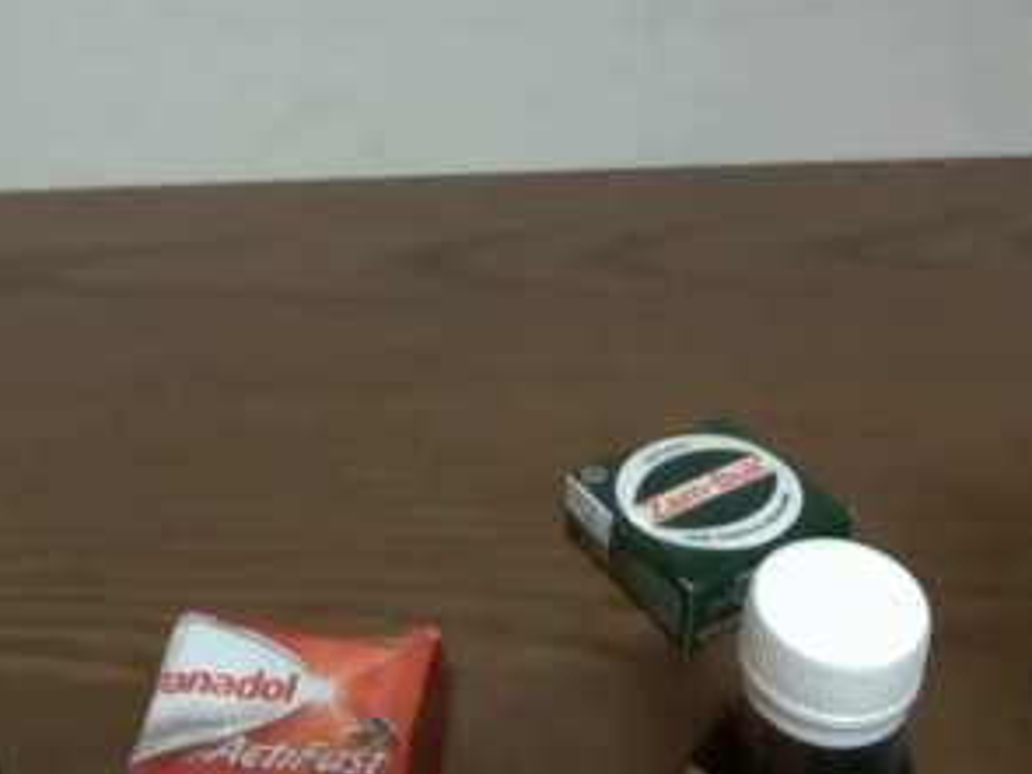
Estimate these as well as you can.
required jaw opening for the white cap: 2.8 cm
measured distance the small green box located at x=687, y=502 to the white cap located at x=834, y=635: 16.2 cm
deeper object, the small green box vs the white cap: the small green box
